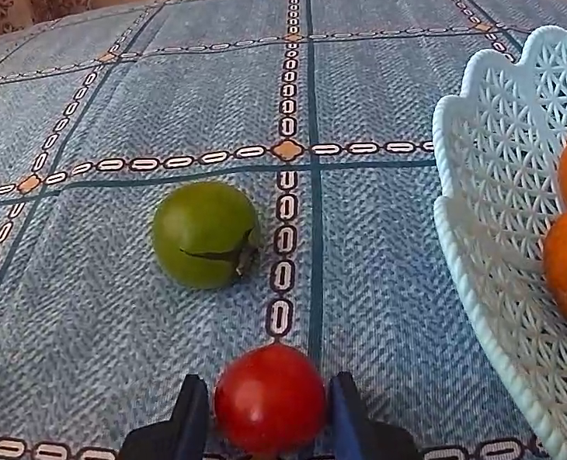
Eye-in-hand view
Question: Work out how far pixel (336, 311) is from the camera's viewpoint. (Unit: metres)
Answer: 0.145 m

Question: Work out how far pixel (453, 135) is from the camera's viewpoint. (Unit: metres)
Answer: 0.120 m

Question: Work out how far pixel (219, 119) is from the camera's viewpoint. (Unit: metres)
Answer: 0.224 m

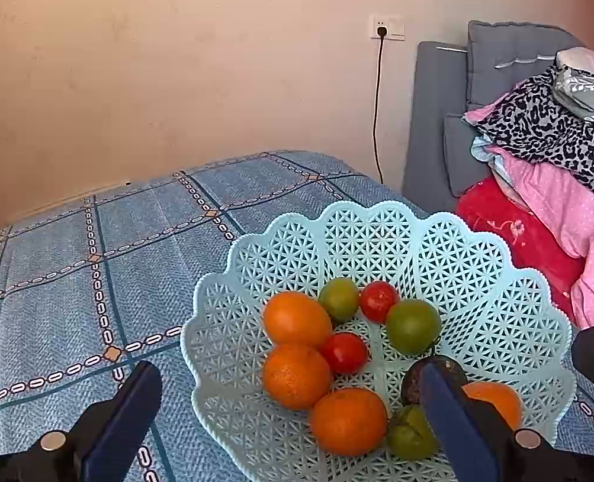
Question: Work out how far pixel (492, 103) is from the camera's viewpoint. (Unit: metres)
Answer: 1.276 m

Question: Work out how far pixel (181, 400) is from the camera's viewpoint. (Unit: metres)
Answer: 0.198 m

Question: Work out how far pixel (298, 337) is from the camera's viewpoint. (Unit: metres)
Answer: 0.204 m

